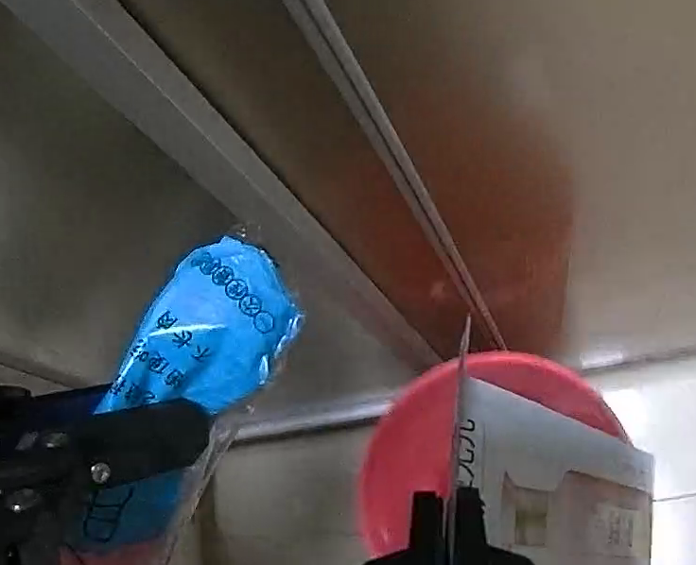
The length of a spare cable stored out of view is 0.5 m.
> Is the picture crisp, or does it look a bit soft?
A bit soft and grainy.
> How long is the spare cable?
The spare cable is 0.5 m long.
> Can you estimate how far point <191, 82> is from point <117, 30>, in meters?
0.041
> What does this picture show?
Dark grippers hold a shiny blue package and a pale, flat-sided package near a round pinkish-red container, with smooth panels behind them.
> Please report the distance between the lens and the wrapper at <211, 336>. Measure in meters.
0.159
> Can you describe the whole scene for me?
On the left, a black gripper holds a glossy blue package with dark printed characters and clear plastic around it. On the right, black jaws at the bottom edge grip a pale package in front of a round pinkish-red container. Behind them are brownish-grey panels with metallic strips, and one panel has a reddish reflection.
